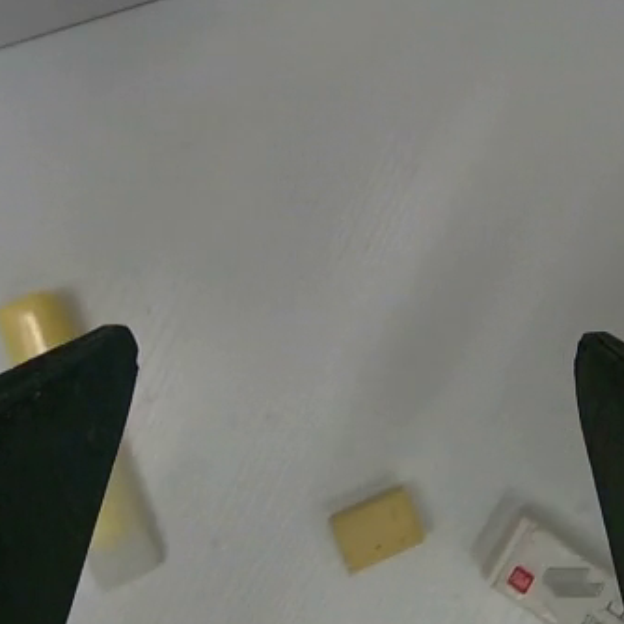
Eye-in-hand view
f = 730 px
the beige eraser seen at [379, 528] width, estimated:
2 centimeters
the beige eraser seen at [379, 528] long side:
3 centimeters
3D dist the yellow marker seen at [36, 323] to the beige eraser seen at [379, 528]:
15 centimeters
